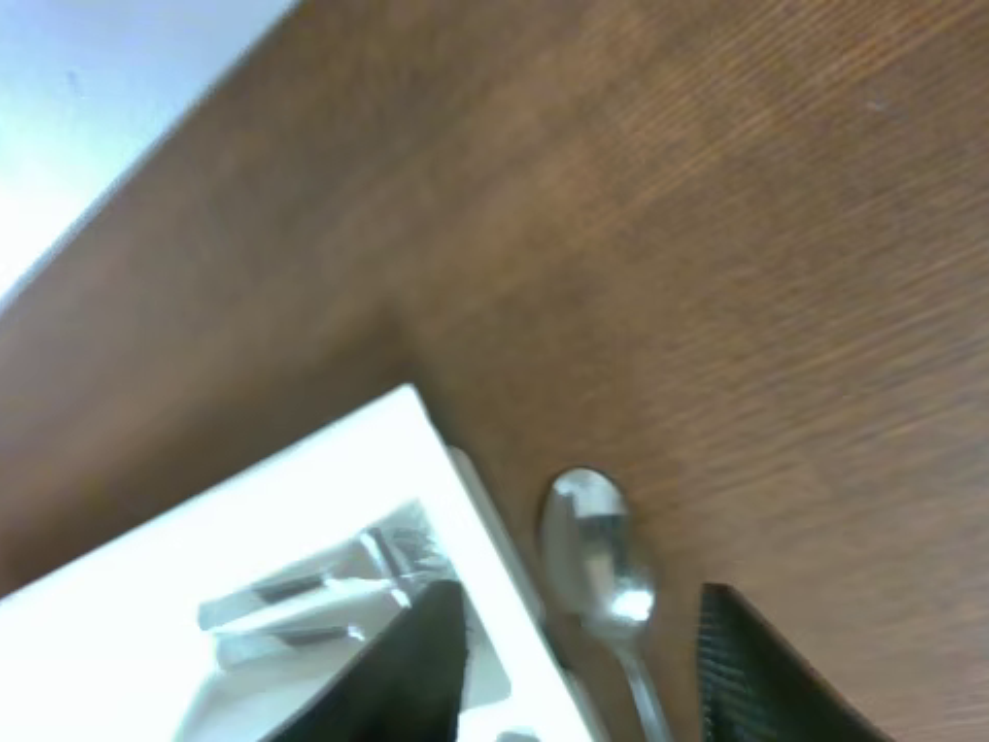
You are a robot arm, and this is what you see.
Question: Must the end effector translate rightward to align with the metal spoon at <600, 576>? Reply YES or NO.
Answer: YES

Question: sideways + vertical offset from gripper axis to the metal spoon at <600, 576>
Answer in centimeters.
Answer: 1.0 right, then 11.4 down

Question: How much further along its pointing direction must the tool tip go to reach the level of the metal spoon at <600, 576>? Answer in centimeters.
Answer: 13.6

